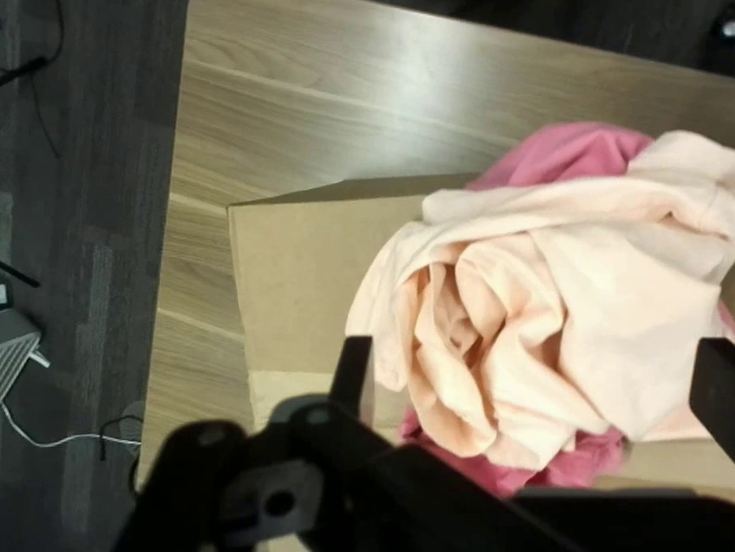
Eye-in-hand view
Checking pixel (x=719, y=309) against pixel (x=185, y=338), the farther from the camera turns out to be pixel (x=185, y=338).
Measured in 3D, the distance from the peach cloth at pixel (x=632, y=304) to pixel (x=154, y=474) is 0.274 m.
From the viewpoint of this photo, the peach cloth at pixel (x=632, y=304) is 0.309 m away.
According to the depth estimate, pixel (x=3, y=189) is 1.825 m from the camera.
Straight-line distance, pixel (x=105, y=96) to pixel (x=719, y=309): 1.661 m.
